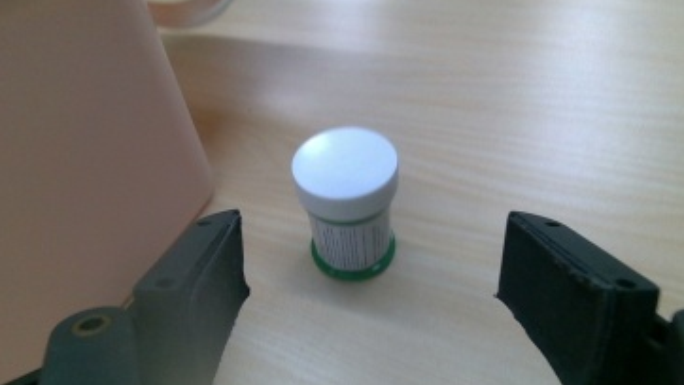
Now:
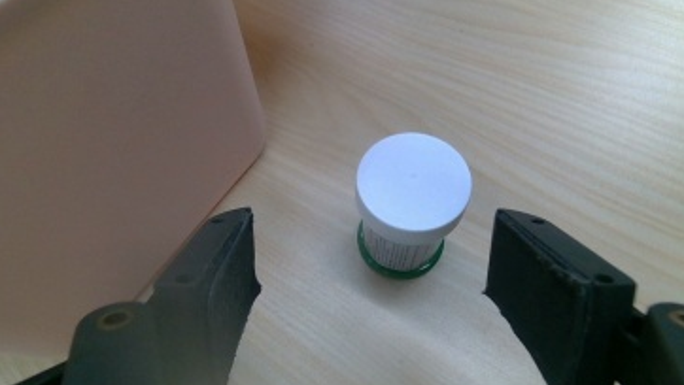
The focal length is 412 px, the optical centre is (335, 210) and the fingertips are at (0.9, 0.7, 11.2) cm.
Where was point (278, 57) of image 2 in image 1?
[220, 125]
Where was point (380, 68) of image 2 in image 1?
[315, 118]
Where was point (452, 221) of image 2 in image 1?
[388, 183]
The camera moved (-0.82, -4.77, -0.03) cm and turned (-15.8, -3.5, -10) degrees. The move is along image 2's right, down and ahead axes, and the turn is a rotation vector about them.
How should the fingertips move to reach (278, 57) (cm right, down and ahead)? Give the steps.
In image 1: (220, 125)
Lens distortion: small
Without the rotation = (220, 125) rotated by (15.8, 3.5, 10) degrees = (264, -20)
Disparity in y = -20 − 57 = -77 px
Pixels from centre = -20 − 210 = -230 px
Depth = (focal length × move down − pixels from centre × move ahead) / disparity = (412 × (-4.77) − (-230) × (-0.03)) / (-77) = (-1965.24 − 6.9) / (-77) = -1972.14 / (-77) = 25.6 cm
Right of the camera = (x − centre x) × depth / focal length = (278 − 335) × 25.6 / 412 = -3.5 cm
Down from the camera = (y − centre y) × depth / focal length = (57 − 210) × 25.6 / 412 = -9.5 cm
From the fingertips = (right, down, depth) − fingertips = (-3.5, -9.5, 25.6) − (0.9, 0.7, 11.2) = (-4.4, -10.2, 14.4) cm
Between the fingers? no
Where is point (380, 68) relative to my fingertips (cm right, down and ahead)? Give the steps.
In image 1: (315, 118)
Lens distortion: small
Without the rotation = (315, 118) rotated by (15.8, 3.5, 10) degrees = (368, -12)
Disparity in y = -12 − 68 = -80 px
Pixels from centre = -12 − 210 = -222 px
Depth = (focal length × move down − pixels from centre × move ahead) / disparity = (412 × (-4.77) − (-222) × (-0.03)) / (-80) = (-1965.24 − 6.66) / (-80) = -1971.9 / (-80) = 24.6 cm
Right of the camera = (x − centre x) × depth / focal length = (380 − 335) × 24.6 / 412 = 2.7 cm
Down from the camera = (y − centre y) × depth / focal length = (68 − 210) × 24.6 / 412 = -8.5 cm
From the fingertips = (right, down, depth) − fingertips = (2.7, -8.5, 24.6) − (0.9, 0.7, 11.2) = (1.8, -9.2, 13.4) cm
Between the fingers? no
